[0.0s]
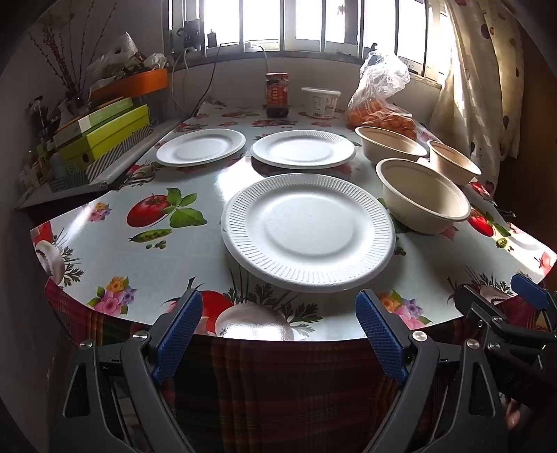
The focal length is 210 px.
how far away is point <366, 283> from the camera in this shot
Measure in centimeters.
16.7
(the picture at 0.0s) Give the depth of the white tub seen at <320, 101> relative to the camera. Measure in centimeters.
51.5
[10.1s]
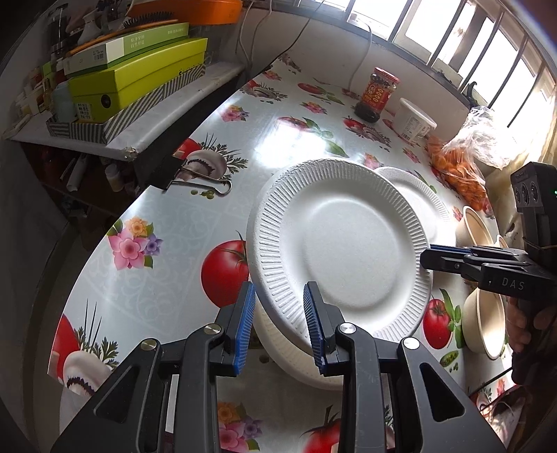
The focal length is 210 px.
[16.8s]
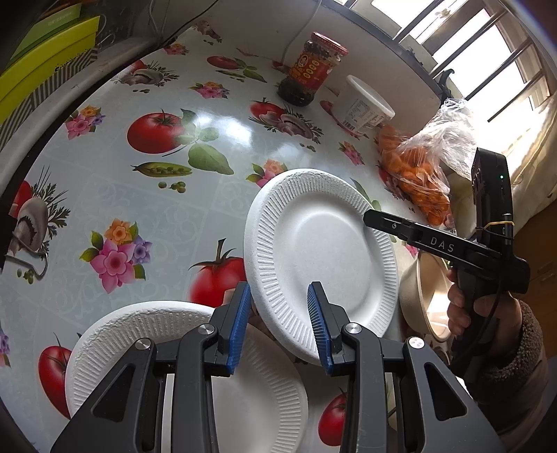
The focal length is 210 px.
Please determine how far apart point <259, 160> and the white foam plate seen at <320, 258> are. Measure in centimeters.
12.6
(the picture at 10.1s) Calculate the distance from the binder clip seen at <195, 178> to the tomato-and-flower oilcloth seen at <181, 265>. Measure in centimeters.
10.3
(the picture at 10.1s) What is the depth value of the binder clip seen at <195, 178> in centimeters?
22.1
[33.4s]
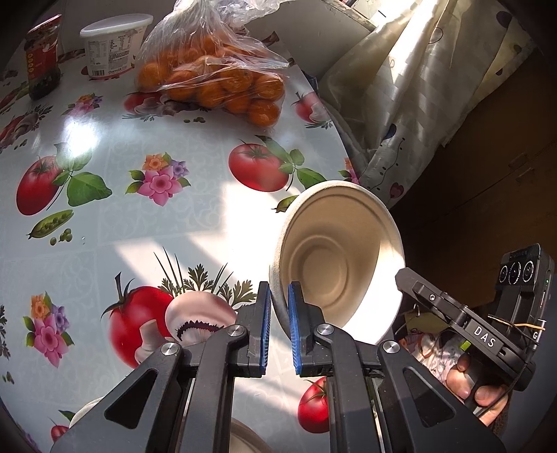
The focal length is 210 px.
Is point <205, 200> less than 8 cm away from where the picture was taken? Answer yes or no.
no
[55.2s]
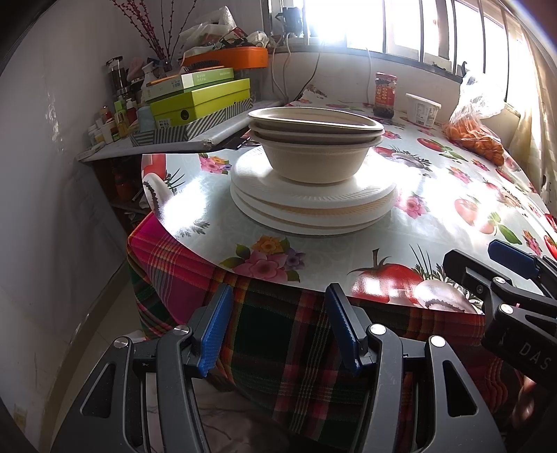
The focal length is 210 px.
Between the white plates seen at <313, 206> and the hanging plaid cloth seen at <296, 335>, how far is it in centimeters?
9.2
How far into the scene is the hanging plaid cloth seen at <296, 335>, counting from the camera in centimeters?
13.0
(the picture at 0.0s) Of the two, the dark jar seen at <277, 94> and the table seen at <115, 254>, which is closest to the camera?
table
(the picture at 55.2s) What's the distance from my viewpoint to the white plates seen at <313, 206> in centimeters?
15.5
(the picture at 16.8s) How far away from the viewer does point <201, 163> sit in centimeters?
19.2
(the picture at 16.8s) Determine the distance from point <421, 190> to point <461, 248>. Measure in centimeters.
29.3
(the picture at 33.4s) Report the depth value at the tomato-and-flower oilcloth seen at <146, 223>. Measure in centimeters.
14.9
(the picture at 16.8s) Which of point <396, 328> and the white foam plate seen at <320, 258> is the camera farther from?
point <396, 328>
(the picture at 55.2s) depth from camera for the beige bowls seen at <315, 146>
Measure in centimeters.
14.5
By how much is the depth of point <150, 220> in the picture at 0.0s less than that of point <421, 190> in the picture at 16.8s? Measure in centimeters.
11.1
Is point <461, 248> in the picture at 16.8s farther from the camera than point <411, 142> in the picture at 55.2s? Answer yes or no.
no
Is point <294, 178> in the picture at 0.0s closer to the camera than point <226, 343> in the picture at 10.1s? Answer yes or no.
no
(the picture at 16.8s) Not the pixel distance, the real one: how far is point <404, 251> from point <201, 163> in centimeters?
30.2
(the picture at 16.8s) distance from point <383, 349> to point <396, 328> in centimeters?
20.0
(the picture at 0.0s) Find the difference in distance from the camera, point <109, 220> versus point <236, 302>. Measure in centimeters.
7.6
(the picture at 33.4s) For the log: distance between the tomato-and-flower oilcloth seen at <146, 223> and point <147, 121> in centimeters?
12.7
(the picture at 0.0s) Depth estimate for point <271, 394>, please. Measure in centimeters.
12.4
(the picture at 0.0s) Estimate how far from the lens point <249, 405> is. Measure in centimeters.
12.2
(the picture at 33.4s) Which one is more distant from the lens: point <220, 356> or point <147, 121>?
point <147, 121>
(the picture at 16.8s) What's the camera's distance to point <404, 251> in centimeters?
28.7
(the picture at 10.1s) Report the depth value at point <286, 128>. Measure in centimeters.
31.2
